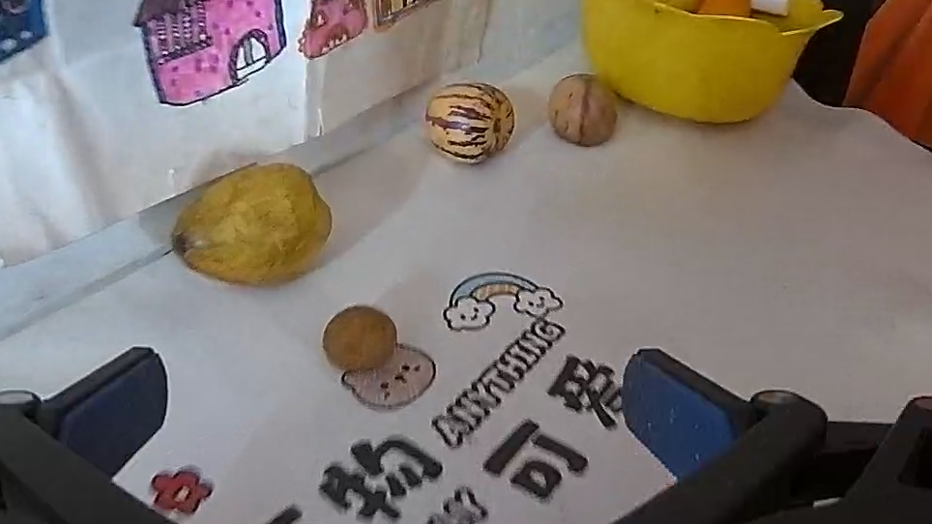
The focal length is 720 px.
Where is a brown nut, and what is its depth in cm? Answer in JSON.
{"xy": [584, 111], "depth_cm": 45.2}
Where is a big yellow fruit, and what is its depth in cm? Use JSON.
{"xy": [253, 224], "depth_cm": 30.3}
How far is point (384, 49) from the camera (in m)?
0.407
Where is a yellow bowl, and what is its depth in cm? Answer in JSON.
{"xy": [688, 63], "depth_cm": 45.0}
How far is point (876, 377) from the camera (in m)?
0.286
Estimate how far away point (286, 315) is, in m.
0.314
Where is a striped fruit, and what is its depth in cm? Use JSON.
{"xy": [471, 123], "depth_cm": 41.1}
